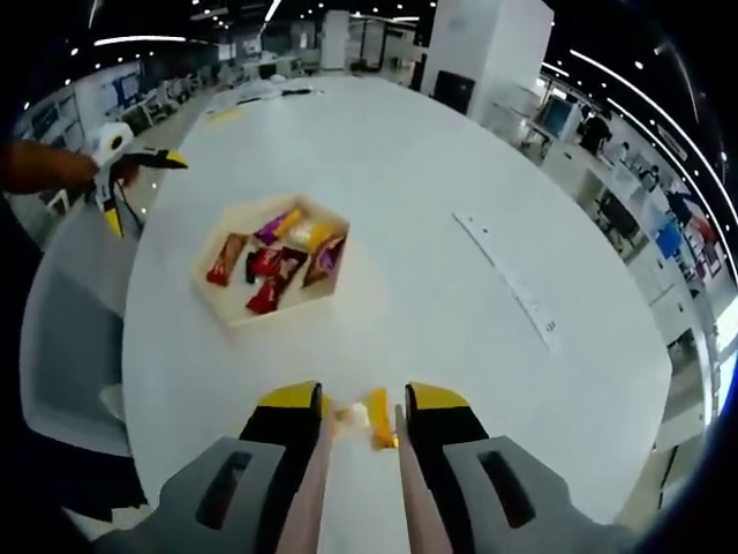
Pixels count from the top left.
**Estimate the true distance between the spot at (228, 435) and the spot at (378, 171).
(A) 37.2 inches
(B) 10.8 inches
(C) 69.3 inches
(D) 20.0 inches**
(D)

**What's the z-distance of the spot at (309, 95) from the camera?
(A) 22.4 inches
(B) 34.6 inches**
(B)

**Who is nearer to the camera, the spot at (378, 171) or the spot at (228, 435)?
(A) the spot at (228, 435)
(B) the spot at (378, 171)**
(A)

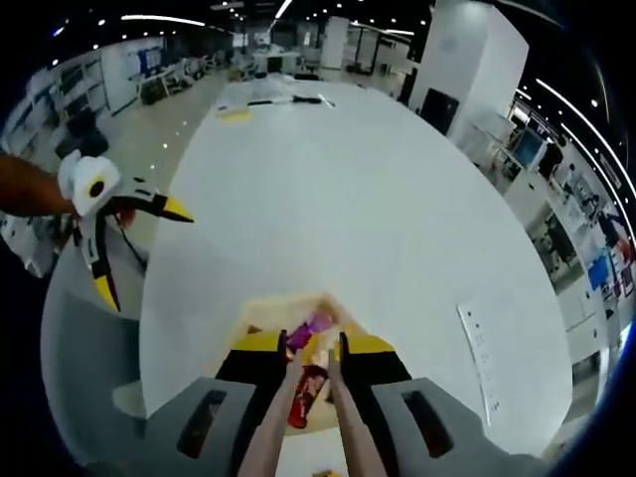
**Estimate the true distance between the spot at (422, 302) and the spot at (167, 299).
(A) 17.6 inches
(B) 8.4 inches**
(A)

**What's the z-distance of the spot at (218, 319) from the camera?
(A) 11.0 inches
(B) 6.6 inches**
(A)

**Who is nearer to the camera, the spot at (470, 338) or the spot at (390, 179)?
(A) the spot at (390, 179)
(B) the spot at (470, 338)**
(B)

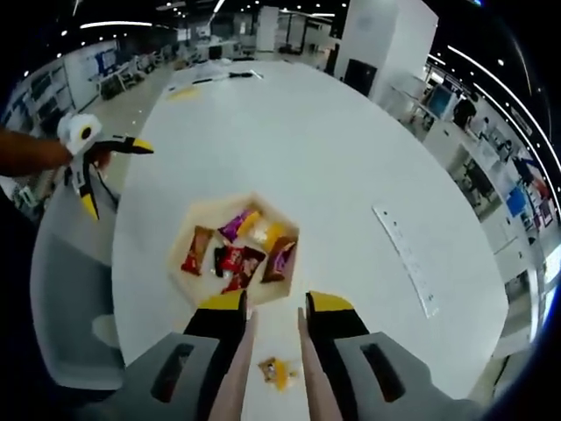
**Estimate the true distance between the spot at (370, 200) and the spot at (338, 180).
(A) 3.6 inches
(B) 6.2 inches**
(A)

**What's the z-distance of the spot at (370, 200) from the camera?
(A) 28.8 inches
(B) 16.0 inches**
(B)

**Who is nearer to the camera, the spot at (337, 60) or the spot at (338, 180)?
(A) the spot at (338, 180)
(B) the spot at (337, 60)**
(A)

